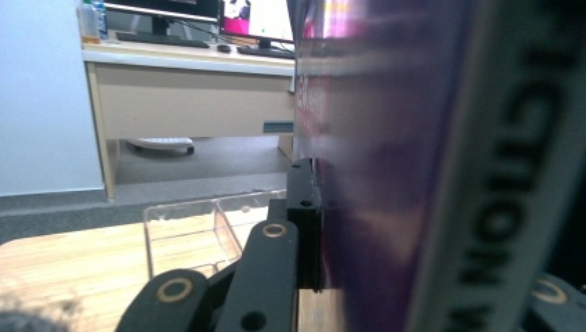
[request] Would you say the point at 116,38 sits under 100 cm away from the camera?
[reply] No
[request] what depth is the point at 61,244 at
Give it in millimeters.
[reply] 442 mm
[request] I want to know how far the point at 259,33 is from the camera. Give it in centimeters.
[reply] 171.2 cm
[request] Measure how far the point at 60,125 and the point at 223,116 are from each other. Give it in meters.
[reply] 0.693 m
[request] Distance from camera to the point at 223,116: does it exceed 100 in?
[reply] No
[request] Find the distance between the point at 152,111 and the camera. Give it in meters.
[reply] 1.400 m
